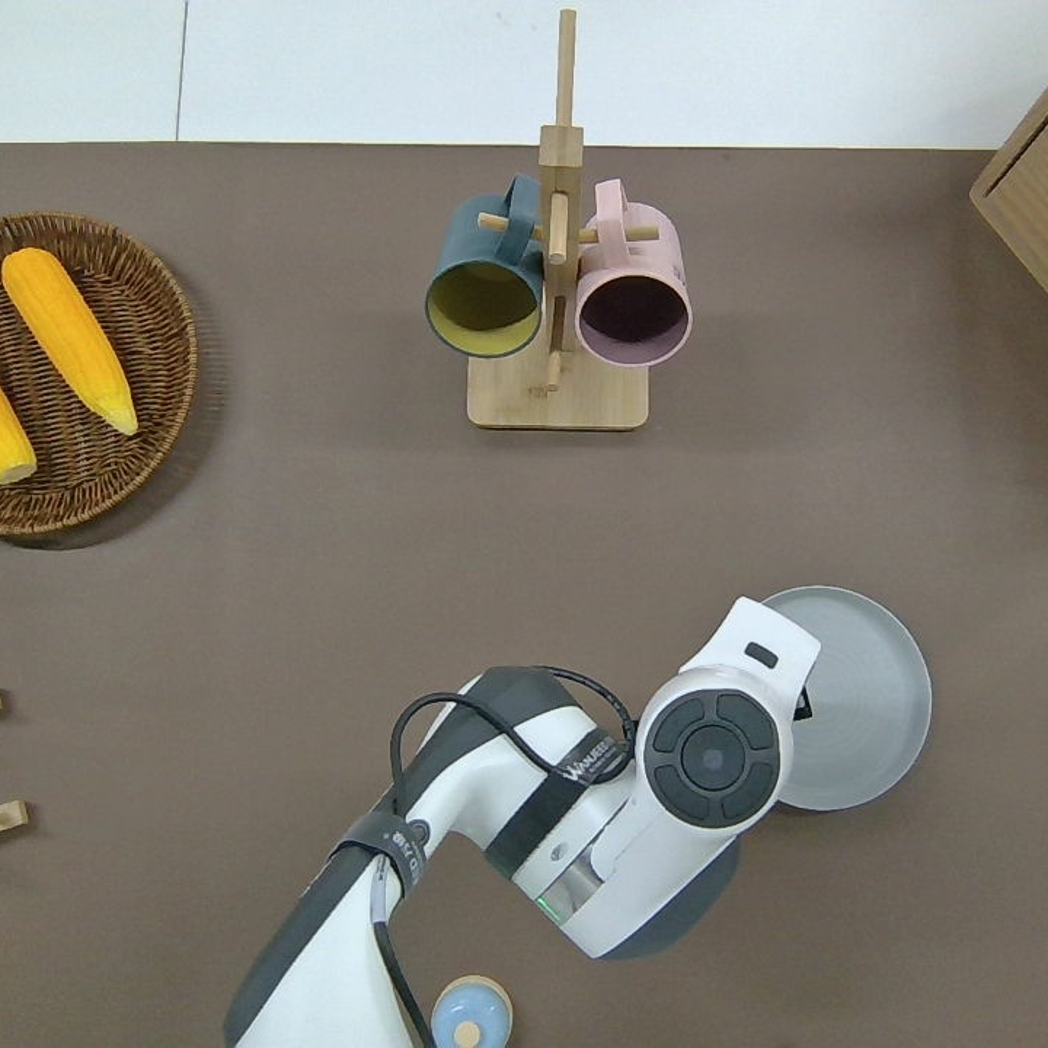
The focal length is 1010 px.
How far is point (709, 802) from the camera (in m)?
0.50
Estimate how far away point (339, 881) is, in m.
0.47
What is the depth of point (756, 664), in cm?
64.8
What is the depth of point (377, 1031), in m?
0.42
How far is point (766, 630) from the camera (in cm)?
65.7
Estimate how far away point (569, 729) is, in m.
0.56
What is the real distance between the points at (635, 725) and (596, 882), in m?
0.24
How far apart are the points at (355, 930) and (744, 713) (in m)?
0.21
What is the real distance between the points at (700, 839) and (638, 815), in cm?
3.4
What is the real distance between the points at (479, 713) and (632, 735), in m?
0.23
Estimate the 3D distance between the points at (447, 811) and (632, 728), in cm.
26.2
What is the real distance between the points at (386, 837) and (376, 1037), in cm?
9.5
